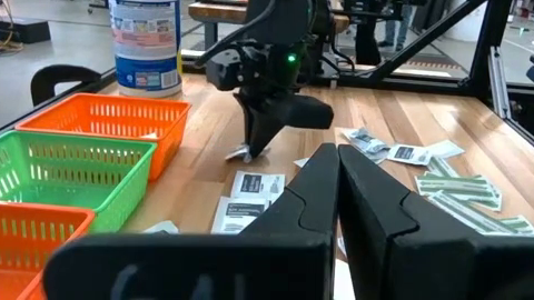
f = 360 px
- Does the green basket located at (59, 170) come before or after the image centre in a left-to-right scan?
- Before.
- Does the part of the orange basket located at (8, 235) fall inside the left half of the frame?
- Yes.
